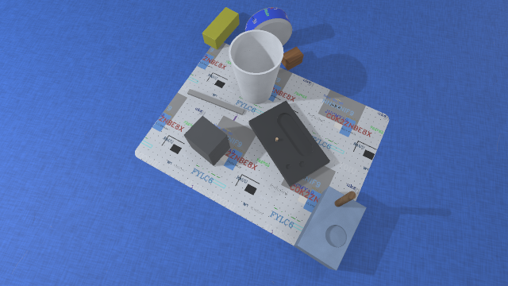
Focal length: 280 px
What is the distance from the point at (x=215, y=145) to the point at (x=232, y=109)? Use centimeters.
10.8
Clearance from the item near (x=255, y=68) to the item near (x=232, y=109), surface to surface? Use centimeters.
1.8
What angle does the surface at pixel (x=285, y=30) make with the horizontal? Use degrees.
90
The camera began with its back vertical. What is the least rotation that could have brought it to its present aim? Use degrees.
69
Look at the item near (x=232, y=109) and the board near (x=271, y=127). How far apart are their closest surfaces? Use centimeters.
2.2
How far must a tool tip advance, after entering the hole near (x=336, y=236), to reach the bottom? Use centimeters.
0.5
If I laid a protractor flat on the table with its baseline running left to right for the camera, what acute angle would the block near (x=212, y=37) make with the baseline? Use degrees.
56
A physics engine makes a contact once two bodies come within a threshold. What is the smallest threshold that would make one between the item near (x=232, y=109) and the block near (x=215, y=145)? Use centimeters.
5.1
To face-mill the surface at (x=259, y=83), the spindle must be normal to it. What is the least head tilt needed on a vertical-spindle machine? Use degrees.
83
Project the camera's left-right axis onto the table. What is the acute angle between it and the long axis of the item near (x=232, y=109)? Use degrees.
23
